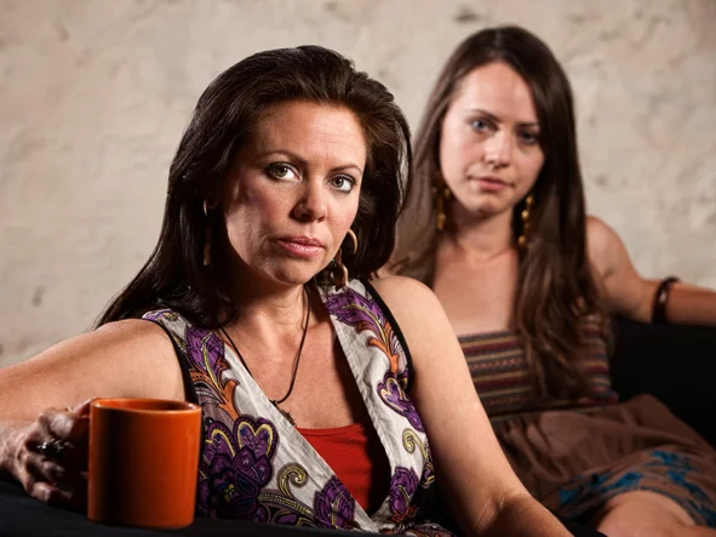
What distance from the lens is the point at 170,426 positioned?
3.25ft

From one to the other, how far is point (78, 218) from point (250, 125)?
228cm

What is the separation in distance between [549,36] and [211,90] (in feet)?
8.26

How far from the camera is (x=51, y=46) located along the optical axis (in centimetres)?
371

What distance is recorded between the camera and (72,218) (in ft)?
12.2

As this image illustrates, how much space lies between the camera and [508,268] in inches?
111

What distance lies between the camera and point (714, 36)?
12.9ft

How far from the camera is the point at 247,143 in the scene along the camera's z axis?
1608 mm

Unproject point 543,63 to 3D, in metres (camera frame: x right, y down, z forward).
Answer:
(0.48, -0.52, 2.79)

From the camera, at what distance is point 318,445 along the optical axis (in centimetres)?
163

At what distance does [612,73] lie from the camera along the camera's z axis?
3.89 m

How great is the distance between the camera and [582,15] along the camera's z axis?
154 inches

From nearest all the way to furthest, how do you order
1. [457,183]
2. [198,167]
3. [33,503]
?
[33,503] → [198,167] → [457,183]

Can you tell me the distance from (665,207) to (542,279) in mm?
1354

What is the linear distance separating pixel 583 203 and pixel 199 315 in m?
1.51

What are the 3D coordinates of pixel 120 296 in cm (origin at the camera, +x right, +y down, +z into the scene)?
(-37, 4, 170)

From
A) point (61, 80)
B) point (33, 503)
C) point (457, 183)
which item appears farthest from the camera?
point (61, 80)

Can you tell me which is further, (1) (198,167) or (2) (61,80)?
(2) (61,80)

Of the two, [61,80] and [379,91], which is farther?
[61,80]

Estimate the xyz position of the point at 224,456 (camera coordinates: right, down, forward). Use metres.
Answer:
(-0.19, 0.26, 1.53)

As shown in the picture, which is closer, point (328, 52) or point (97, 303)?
point (328, 52)

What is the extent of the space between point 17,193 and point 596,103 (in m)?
2.05

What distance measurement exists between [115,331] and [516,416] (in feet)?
4.36
